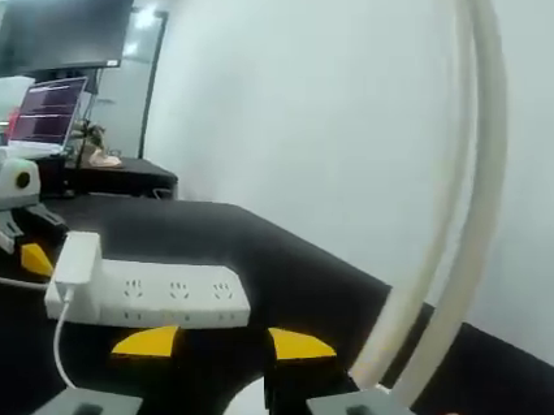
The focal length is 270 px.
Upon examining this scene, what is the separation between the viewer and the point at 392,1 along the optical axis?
425 millimetres

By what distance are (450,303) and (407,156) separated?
1.273 feet

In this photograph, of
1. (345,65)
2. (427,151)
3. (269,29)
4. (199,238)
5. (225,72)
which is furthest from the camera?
(225,72)

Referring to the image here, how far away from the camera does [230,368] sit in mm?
193

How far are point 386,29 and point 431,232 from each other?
529 mm

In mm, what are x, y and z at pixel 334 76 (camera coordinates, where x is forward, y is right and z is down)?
(579, 145, -300)

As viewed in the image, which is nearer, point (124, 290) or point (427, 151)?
point (124, 290)

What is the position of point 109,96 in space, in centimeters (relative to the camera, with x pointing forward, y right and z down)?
(223.8, -164.1, -113.9)

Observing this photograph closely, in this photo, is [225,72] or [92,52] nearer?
[92,52]

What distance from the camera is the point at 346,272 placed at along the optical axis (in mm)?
471

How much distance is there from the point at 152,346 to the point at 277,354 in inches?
1.65

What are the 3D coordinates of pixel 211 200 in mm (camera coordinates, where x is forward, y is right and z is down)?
(1078, -262, -26)

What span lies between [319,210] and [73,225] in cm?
50.7

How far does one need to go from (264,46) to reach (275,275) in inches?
29.88

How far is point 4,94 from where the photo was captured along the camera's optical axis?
1609 mm

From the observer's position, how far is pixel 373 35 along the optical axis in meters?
0.478

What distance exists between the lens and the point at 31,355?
0.121 meters

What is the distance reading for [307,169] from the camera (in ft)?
2.141

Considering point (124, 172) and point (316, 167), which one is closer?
point (316, 167)

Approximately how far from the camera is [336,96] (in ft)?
1.894

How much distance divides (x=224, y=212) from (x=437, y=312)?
2.237ft

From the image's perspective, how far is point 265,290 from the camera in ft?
1.141

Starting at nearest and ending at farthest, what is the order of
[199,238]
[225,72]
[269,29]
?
[199,238] → [269,29] → [225,72]
